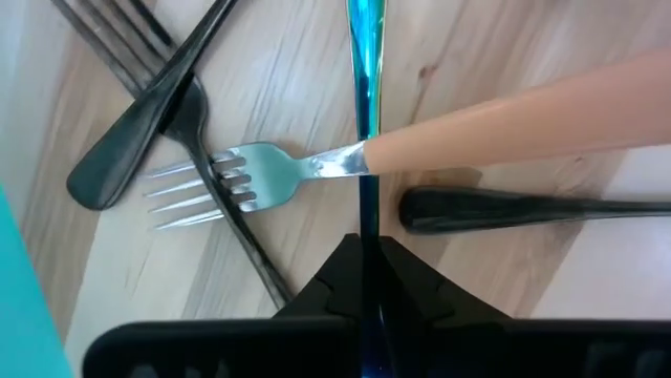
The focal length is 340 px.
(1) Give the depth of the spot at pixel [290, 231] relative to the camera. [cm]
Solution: 13.8 centimeters.
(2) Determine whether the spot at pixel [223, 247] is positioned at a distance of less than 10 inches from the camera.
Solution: Yep.
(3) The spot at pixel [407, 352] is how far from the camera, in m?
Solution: 0.070 meters.
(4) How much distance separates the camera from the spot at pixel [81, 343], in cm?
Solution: 15.3 centimeters.
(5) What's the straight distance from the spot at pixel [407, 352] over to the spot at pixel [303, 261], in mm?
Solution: 77 millimeters.
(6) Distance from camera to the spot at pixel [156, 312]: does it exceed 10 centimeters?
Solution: Yep.
